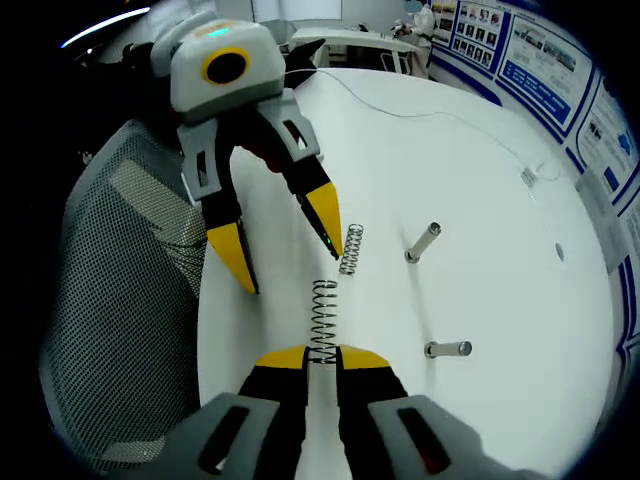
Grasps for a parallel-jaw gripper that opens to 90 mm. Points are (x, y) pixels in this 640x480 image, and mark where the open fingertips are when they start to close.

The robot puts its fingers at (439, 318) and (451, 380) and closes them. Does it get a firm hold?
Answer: Yes

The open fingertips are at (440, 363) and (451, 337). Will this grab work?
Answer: Yes

